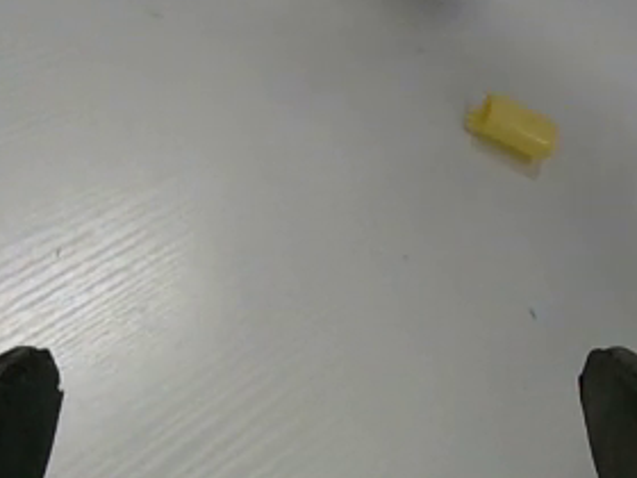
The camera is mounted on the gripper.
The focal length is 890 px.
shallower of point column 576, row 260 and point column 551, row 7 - Point column 576, row 260.
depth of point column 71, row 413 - 0.293 m.
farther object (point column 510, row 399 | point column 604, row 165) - Point column 604, row 165.
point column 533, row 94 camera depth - 0.482 m.
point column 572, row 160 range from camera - 0.468 m.
